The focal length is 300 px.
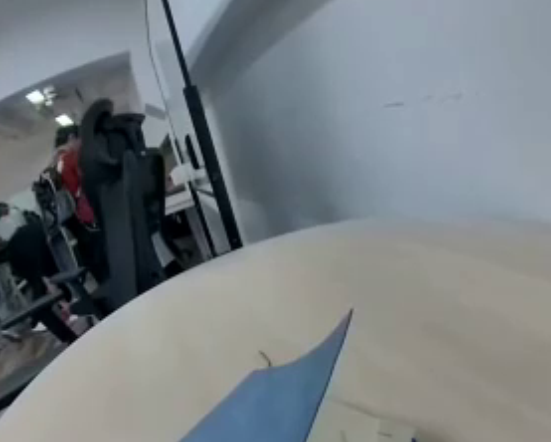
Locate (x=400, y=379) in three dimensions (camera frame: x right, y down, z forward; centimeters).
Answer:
(10.5, 12.1, 20.9)

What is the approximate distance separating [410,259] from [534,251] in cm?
20.0

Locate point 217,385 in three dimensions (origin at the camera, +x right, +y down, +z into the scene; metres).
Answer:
(-0.055, 0.149, 0.247)

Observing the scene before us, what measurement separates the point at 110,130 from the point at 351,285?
2.350 feet

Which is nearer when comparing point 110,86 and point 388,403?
point 388,403

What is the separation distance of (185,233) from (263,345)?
3.697 m

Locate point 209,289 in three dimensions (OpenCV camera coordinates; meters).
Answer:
(-0.111, 0.111, 0.493)

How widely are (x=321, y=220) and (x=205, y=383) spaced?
1.151 metres

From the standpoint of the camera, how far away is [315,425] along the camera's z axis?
0.575ft

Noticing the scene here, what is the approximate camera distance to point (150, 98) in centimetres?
283.3

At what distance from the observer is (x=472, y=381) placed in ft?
0.619

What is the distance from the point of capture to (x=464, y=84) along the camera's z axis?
0.624 m

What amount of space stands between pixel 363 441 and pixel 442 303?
0.204 m

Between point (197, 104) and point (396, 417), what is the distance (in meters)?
0.927

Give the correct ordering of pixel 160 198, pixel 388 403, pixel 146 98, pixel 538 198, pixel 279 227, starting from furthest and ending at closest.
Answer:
1. pixel 146 98
2. pixel 279 227
3. pixel 160 198
4. pixel 538 198
5. pixel 388 403

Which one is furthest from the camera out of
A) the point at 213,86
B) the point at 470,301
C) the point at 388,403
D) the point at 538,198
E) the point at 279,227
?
the point at 213,86

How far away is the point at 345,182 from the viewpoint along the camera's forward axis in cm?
113.1

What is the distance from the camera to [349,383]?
21.7 centimetres

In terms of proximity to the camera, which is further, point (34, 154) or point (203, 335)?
point (34, 154)

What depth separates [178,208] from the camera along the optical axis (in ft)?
7.955

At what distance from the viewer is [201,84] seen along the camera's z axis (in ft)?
7.388

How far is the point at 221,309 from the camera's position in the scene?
40.7 centimetres

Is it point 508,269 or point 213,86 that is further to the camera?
point 213,86
